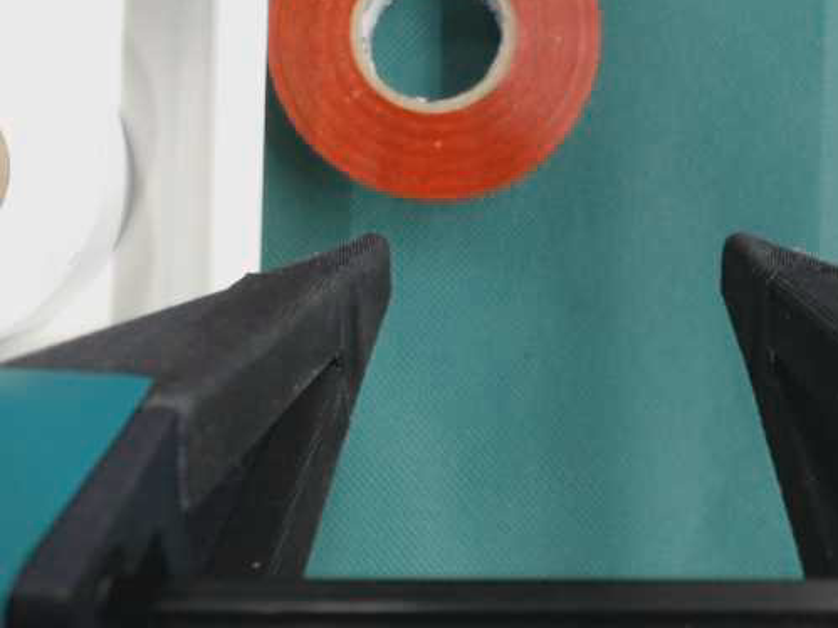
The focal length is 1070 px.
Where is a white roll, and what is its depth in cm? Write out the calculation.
Location: (64, 198)
Edges: (63, 99), (63, 301)
Apparent size = 301 - 99 = 202 px
Actual size: about 4.4 cm
Depth = focal length * actual size / apparent size = 1070 * 4.4 / 202 = 23.3 cm
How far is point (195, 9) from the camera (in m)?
0.25
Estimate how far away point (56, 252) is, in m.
0.23
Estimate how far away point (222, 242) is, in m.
0.21
